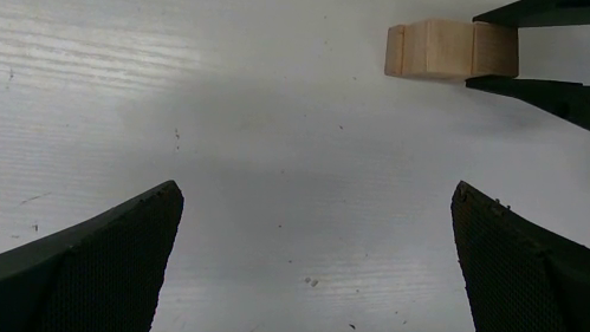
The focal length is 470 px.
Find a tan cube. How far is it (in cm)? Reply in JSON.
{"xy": [446, 50], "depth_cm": 25.5}
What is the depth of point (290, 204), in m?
0.280
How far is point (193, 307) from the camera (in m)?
0.267
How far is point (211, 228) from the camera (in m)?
0.267
